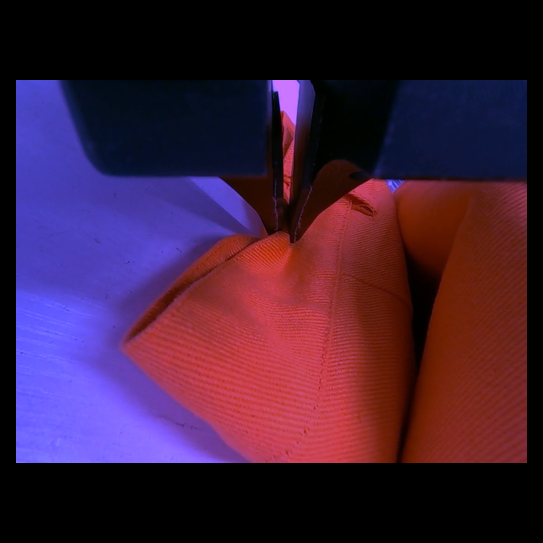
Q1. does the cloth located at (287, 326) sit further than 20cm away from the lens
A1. no

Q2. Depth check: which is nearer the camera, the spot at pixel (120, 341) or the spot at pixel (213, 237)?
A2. The spot at pixel (120, 341) is closer.

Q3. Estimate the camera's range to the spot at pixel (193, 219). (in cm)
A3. Estimated at 12.9cm.

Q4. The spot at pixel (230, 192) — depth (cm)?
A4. Close to 15.3cm.

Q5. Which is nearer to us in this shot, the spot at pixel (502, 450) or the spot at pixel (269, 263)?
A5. the spot at pixel (502, 450)

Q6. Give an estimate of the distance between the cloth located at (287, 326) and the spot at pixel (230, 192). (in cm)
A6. I get 7.6cm.

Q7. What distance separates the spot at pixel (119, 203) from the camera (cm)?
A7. Depth: 10.7cm.

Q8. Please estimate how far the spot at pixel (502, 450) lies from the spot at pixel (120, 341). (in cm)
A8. Straight line: 10.9cm.

